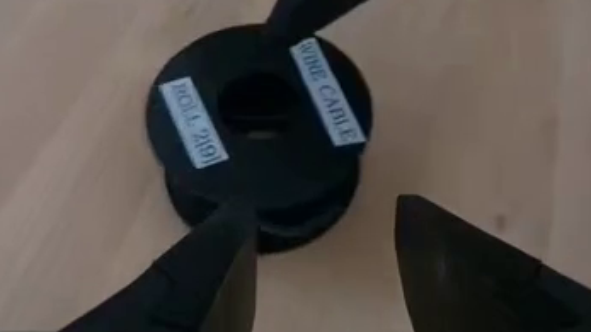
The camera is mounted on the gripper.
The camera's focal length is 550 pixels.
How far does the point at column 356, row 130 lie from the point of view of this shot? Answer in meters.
approx. 0.162 meters
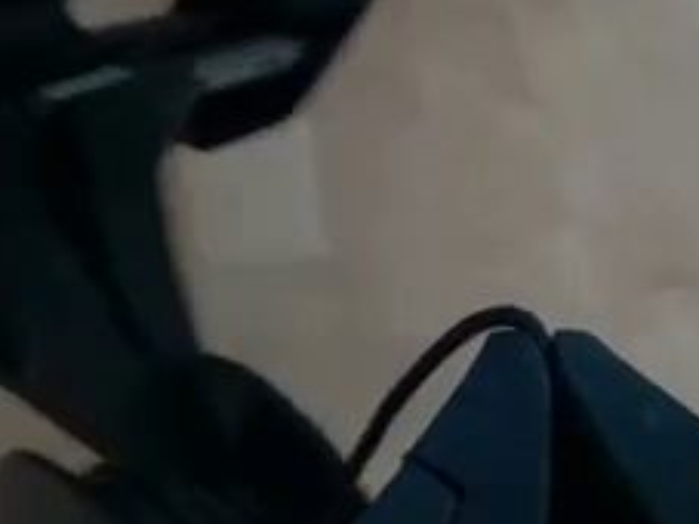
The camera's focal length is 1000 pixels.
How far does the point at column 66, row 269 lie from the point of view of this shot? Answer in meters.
approx. 0.181 meters
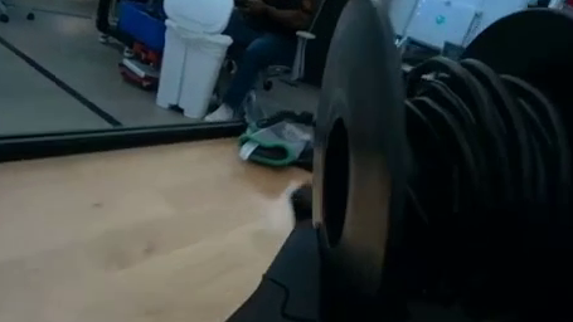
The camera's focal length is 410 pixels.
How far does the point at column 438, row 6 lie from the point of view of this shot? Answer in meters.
approx. 3.794 meters
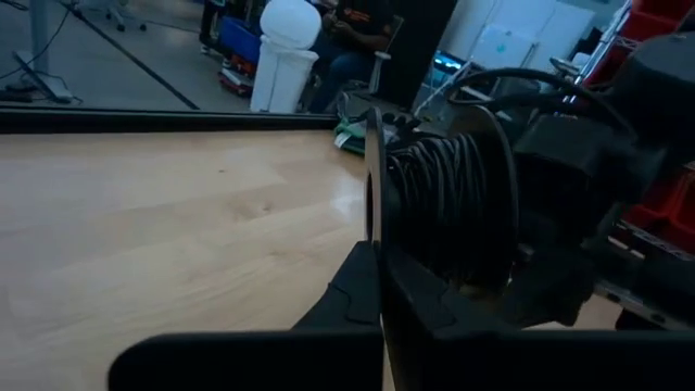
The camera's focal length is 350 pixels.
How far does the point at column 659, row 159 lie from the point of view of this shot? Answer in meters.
approx. 0.212 meters
